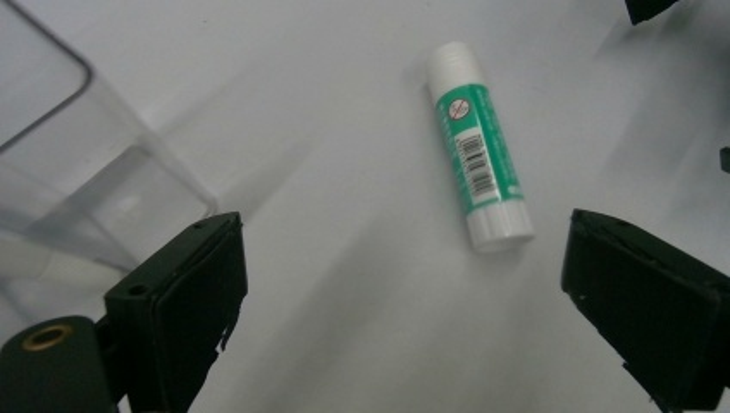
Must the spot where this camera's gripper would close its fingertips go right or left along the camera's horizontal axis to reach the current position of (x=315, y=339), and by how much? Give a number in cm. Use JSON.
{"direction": "left", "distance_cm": 3.0}

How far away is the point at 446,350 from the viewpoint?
0.148m

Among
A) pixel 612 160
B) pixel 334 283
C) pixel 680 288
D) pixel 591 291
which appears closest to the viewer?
pixel 680 288

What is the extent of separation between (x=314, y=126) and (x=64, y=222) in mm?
121

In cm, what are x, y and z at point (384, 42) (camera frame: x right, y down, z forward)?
(1.2, -9.2, 20.9)

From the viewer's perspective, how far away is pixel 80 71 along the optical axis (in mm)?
198

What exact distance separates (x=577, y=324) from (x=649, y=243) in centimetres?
9.4

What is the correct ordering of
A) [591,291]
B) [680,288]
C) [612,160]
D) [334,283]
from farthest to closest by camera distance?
[612,160] > [334,283] > [591,291] > [680,288]

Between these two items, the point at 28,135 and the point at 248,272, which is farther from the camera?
the point at 28,135

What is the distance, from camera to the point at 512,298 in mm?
156

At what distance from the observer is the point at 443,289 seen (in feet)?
0.516

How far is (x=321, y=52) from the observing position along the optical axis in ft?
0.673

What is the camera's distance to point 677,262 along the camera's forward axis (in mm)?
67

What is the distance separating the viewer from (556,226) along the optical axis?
0.169 metres

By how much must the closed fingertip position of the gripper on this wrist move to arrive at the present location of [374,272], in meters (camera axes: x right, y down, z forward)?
(-0.006, 0.022, 0.047)

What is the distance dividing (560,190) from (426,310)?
0.087 m

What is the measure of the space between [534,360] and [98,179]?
0.207m

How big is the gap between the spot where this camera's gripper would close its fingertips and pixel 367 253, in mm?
53

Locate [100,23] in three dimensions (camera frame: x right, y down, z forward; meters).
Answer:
(-0.150, -0.104, 0.211)

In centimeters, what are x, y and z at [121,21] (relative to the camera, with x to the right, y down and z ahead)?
(-13.9, -10.6, 21.2)

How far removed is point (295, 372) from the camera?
0.475 ft

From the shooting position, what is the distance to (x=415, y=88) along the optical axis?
19.7 centimetres

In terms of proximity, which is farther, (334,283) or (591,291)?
(334,283)

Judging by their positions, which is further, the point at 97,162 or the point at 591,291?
the point at 97,162

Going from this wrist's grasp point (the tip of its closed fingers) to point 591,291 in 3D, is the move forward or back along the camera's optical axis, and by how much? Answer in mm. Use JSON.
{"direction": "back", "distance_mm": 29}

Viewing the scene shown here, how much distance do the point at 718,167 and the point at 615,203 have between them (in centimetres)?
5.9

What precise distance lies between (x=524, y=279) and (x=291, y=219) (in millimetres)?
105
